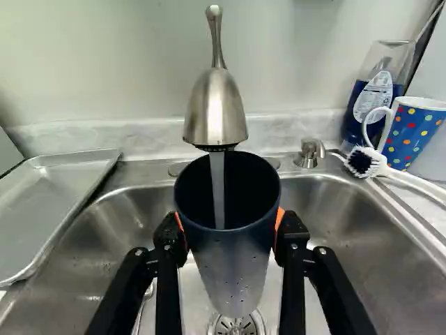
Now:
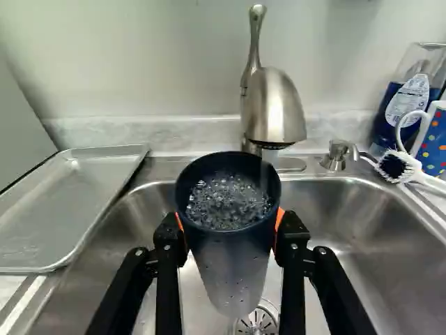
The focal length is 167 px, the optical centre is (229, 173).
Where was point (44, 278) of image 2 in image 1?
[4, 292]
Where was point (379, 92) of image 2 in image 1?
[347, 90]
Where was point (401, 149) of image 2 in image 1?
[368, 145]
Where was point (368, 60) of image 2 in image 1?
[335, 59]
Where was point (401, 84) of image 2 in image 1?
[366, 82]
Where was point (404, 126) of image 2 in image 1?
[370, 123]
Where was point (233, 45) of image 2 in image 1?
[201, 46]
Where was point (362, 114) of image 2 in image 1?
[333, 112]
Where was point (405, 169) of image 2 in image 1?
[371, 164]
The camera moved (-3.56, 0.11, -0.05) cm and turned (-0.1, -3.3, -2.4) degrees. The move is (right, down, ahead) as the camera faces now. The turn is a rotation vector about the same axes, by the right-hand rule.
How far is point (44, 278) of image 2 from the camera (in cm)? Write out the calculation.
Same point in image 1: (4, 292)
Lens distortion: too large to triangulate
Depth ≈ 20.3 cm
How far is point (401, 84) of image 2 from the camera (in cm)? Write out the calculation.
Same point in image 1: (366, 82)
Lens distortion: too large to triangulate
Depth ≈ 33.5 cm
